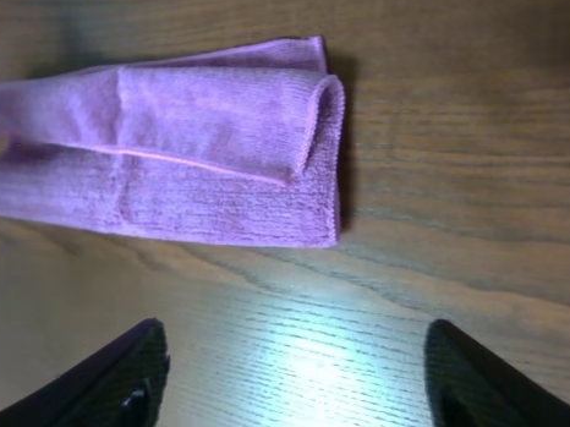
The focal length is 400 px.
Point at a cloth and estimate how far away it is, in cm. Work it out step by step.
Location: (176, 149)
Opposite edges: (145, 63), (145, 236)
Size in pixels = 236 - 63 = 173 px
Real size ≈ 11.6 cm
Distance from the camera = focal length * real size / size in pixels = 400 * 11.6 / 173 = 26.8 cm
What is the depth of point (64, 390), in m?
0.064
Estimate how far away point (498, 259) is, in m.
0.196
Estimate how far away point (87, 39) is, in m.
0.307
